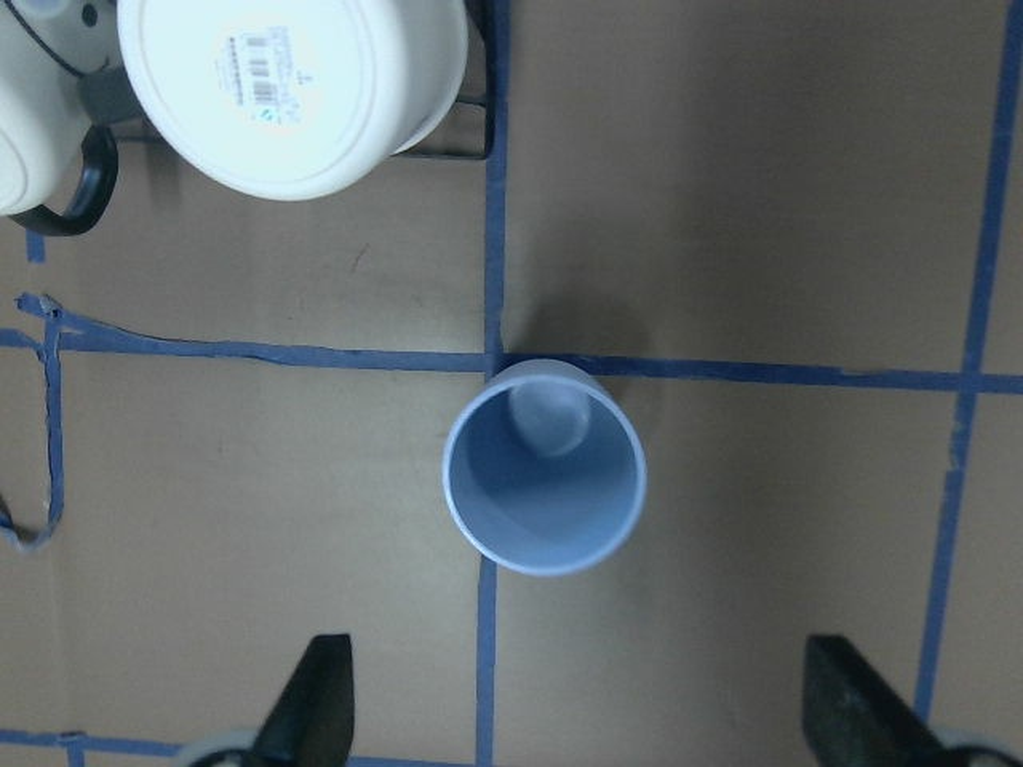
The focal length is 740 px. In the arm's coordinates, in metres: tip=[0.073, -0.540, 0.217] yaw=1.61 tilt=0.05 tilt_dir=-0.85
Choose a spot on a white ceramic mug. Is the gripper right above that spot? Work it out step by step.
White ceramic mug: pixel (290, 88)
Spot straight below the gripper: (558, 434)
Offset right in the picture ≈ -0.077 m
Offset up in the picture ≈ 0.135 m
Picture right, in the arm's axes = (cos(yaw), sin(yaw)) = (cos(1.61), sin(1.61)) = (-0.039, 0.999)
Picture up, in the arm's axes = (-sin(yaw), cos(yaw)) = (-0.999, -0.039)
Move = offset right × picture right + offset up × picture up = -0.077 × (-0.039, 0.999) + 0.135 × (-0.999, -0.039) = (-0.132, -0.082) m
Goal = tip + move = (0.073, -0.540) + (-0.132, -0.082) = (-0.059, -0.622) m
Length of the move = √((-0.132)² + (-0.082)²) = 0.155 m
Lined up (within 0.02 m)? 0.155 ≥ 0.02, so no
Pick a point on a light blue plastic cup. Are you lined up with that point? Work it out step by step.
Light blue plastic cup: pixel (544, 484)
Spot straight below the gripper: (558, 434)
Offset right in the picture ≈ -0.007 m
Offset up in the picture ≈ -0.022 m
Picture right, in the arm's axes = (cos(yaw), sin(yaw)) = (cos(1.61), sin(1.61)) = (-0.039, 0.999)
Picture up, in the arm's axes = (-sin(yaw), cos(yaw)) = (-0.999, -0.039)
Move = offset right × picture right + offset up × picture up = -0.007 × (-0.039, 0.999) + (-0.022) × (-0.999, -0.039) = (0.022, -0.006) m
Goal = tip + move = (0.073, -0.540) + (0.022, -0.006) = (0.095, -0.546) m
Length of the move = √(0.022² + (-0.006)²) = 0.023 m
Lined up (within 0.02 m)? 0.023 ≥ 0.02, so no
